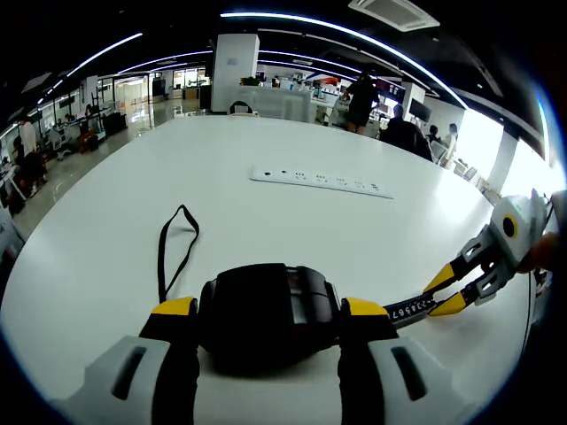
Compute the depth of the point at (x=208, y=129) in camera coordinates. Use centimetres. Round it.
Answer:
54 centimeters
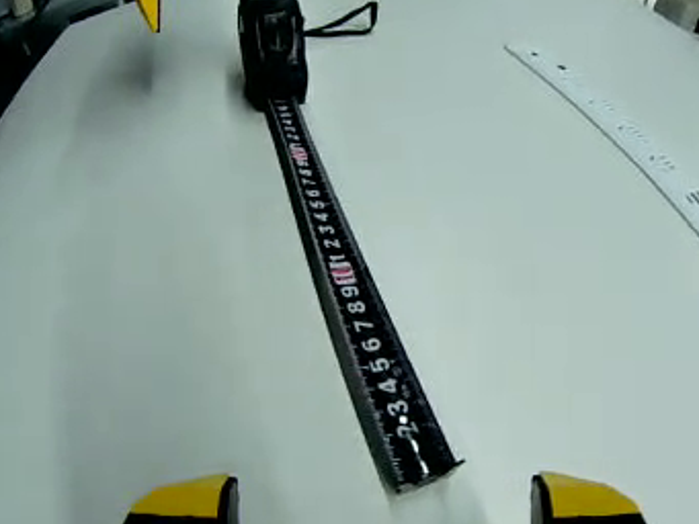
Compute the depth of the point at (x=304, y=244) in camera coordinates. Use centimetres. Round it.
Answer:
23 centimeters
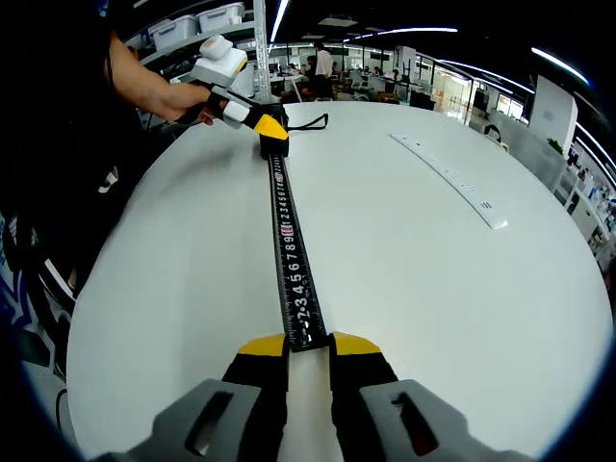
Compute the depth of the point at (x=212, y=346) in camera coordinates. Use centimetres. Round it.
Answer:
12 centimeters
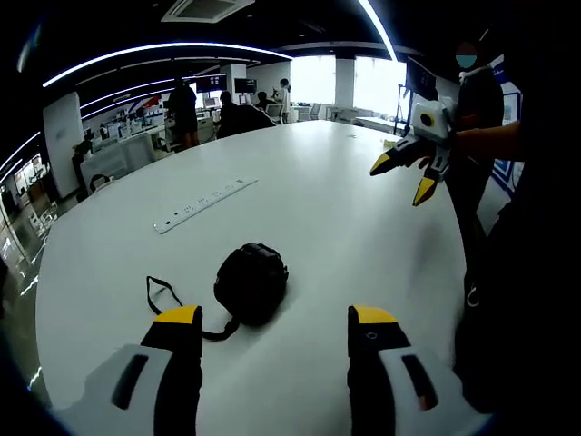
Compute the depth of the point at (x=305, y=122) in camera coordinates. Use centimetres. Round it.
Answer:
162 centimeters
